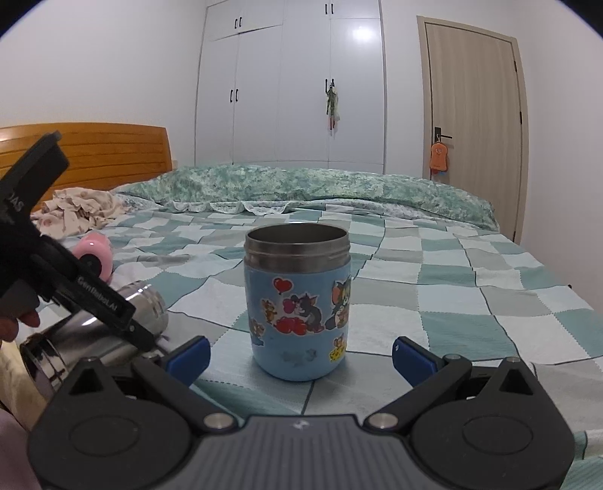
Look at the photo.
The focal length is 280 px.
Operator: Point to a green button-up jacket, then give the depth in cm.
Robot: green button-up jacket not found
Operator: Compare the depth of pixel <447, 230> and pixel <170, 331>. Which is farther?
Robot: pixel <447, 230>
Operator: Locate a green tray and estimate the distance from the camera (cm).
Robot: no green tray in this image
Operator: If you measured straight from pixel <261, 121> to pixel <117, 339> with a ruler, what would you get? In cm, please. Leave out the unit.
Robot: 238.7
